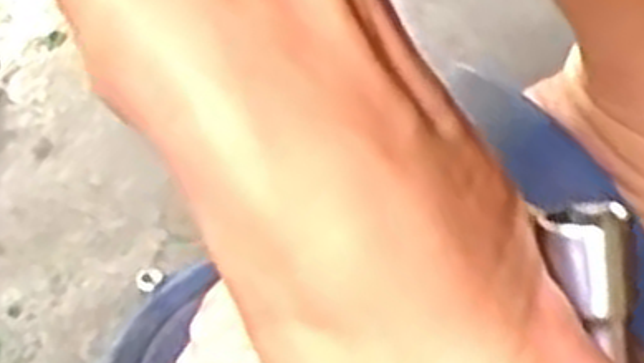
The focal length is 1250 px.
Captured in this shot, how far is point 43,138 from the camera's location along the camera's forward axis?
0.53 meters

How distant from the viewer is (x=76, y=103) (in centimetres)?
55.2

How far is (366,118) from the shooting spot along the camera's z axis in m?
0.18

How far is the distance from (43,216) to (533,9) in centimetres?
24.9

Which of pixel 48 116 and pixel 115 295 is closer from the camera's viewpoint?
pixel 115 295

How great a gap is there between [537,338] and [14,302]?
0.30 m

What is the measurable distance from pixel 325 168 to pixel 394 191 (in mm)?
11

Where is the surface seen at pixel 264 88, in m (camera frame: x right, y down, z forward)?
(-0.008, -0.013, 0.178)

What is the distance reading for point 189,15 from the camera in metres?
0.18

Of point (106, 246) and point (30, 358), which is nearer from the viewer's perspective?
point (30, 358)

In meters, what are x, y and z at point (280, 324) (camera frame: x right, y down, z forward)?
(-0.006, 0.021, 0.185)

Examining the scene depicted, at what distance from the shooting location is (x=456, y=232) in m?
0.18

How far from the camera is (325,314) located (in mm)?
179

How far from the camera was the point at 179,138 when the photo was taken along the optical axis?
180 millimetres

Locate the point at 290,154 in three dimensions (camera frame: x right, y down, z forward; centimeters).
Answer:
(-0.4, -0.4, 17.3)

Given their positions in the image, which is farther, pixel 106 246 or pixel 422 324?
pixel 106 246

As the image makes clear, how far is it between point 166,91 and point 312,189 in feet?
0.09

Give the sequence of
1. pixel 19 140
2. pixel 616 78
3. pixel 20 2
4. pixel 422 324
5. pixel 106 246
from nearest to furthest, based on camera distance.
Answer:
pixel 422 324 < pixel 616 78 < pixel 106 246 < pixel 19 140 < pixel 20 2

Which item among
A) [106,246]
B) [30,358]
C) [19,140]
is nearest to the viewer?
[30,358]

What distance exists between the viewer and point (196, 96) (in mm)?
178

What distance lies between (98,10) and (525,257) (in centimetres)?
7.4

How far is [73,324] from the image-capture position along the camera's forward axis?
43.3 centimetres
